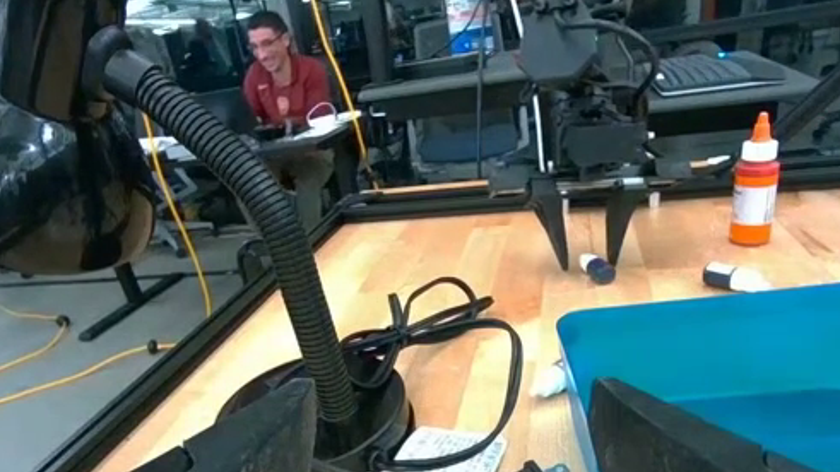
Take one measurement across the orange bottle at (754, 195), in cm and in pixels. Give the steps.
True span ≈ 12.1 cm
Endpoints: (750, 245), (763, 113)
Apparent span = √((763 − 750)² + (245 − 113)²) = 133 px
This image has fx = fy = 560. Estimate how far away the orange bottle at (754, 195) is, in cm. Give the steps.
Distance from the camera = focal length × true span ÷ apparent span = 560 × 12.1 ÷ 133 = 50.9 cm
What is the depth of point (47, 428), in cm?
214.0
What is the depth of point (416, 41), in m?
1.26
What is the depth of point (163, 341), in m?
2.69
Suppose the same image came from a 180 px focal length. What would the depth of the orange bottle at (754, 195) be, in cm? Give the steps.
Distance from the camera = focal length × true span ÷ apparent span = 180 × 12.1 ÷ 133 = 16.4 cm
